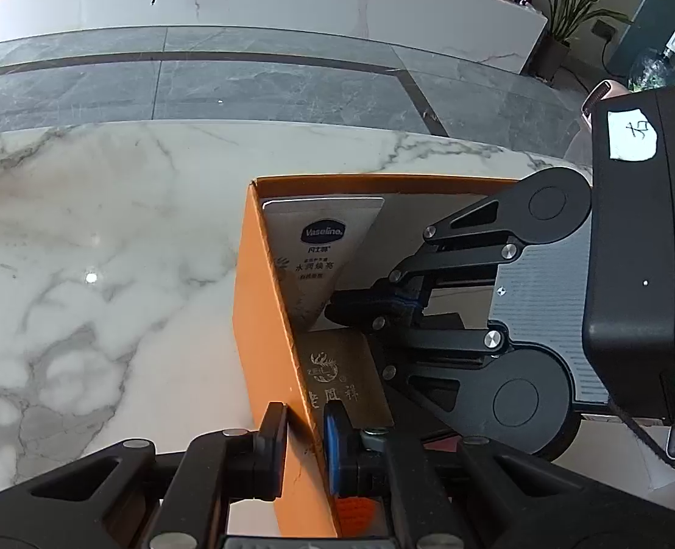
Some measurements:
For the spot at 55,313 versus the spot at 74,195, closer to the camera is the spot at 55,313.
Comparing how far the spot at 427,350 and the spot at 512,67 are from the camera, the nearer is the spot at 427,350.
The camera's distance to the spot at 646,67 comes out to one thousand eight hundred ninety-eight millimetres.
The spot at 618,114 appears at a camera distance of one hundred twenty millimetres.
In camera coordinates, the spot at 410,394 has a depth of one hundred seventy-four millimetres.
